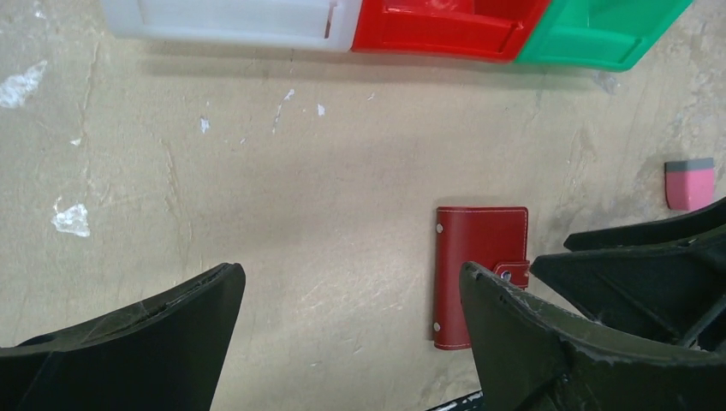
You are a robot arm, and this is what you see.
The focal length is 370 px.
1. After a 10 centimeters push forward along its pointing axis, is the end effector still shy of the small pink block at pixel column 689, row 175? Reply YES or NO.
YES
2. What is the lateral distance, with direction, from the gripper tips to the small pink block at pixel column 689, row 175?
right 32.1 centimeters
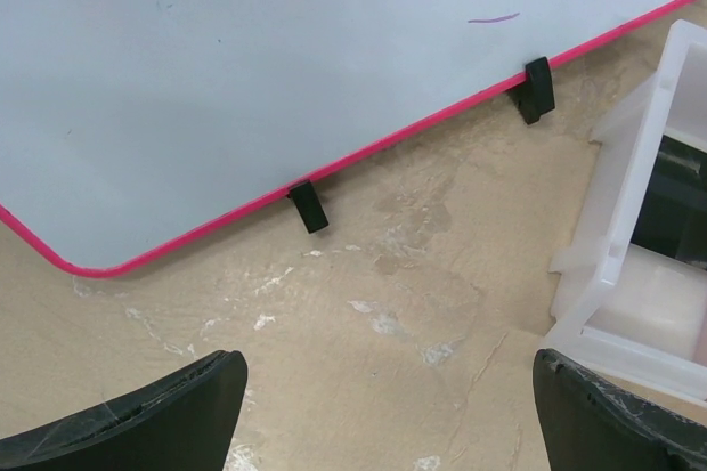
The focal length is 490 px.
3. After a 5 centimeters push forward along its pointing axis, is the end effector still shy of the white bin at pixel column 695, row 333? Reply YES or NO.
YES
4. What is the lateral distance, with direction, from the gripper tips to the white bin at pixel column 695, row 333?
right 19.1 centimeters
